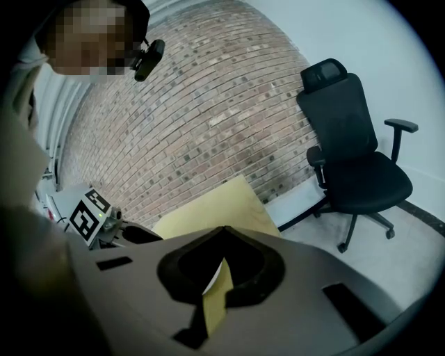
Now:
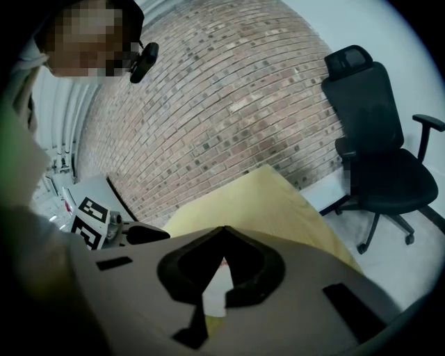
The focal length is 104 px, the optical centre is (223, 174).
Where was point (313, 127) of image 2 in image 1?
[288, 138]
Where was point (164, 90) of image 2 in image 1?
[148, 103]
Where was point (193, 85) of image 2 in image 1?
[176, 99]
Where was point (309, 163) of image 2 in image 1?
[284, 171]
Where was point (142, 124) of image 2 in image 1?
[126, 134]
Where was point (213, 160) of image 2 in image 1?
[194, 171]
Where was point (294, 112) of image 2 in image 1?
[269, 125]
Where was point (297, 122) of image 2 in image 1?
[272, 134]
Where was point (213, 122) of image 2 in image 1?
[194, 135]
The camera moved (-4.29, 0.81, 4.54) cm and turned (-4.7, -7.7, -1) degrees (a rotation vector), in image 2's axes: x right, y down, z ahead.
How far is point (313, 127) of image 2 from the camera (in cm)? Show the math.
Same point in image 1: (288, 138)
Lens distortion: too large to triangulate
Depth ≈ 55.1 cm
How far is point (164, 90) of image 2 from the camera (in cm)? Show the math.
Same point in image 1: (148, 103)
Lens distortion: too large to triangulate
Depth ≈ 59.1 cm
